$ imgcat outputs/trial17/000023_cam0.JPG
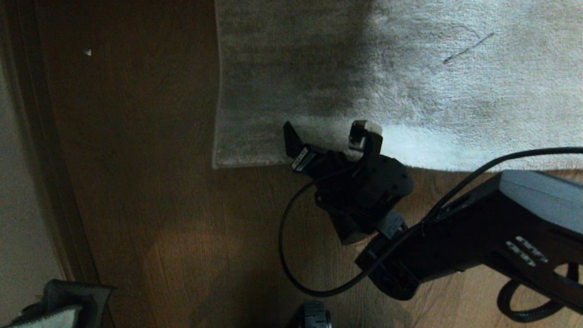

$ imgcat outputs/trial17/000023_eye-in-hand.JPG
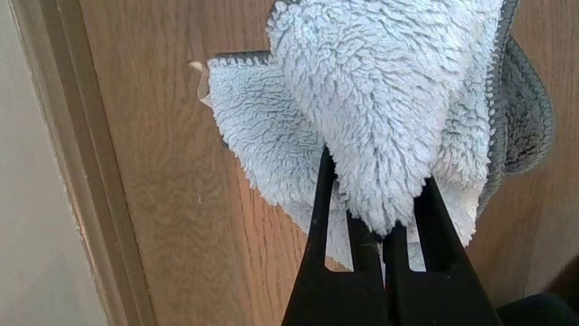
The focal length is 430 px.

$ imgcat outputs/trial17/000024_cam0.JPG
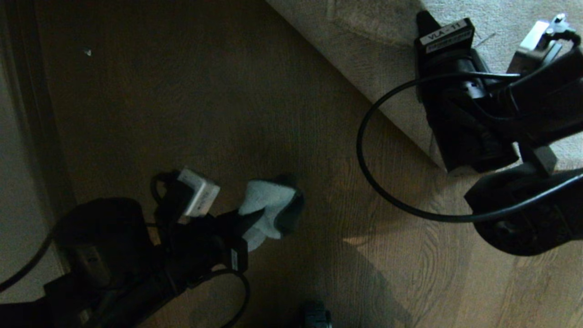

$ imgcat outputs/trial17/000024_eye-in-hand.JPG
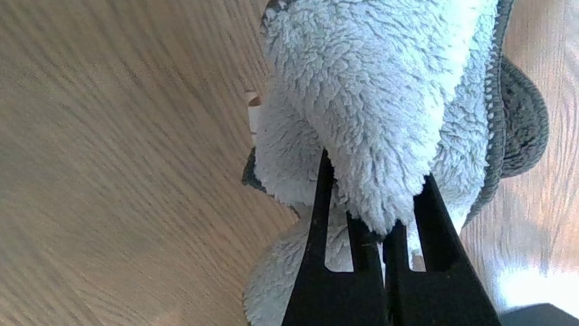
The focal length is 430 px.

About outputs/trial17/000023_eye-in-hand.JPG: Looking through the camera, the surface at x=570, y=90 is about 42.5cm away.
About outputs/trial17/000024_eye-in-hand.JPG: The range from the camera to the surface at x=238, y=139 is 29.4cm.
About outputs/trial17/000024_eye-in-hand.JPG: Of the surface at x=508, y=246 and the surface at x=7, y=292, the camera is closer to the surface at x=7, y=292.
